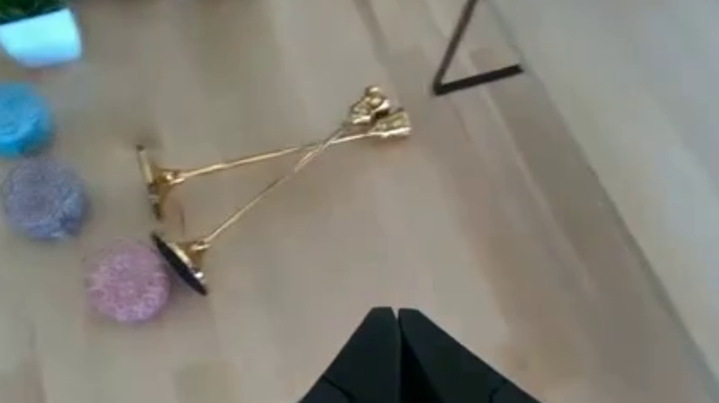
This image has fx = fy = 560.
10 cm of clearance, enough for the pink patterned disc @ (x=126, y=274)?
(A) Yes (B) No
(A) Yes
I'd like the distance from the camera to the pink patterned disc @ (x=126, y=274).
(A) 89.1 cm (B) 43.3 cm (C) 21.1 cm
(B) 43.3 cm
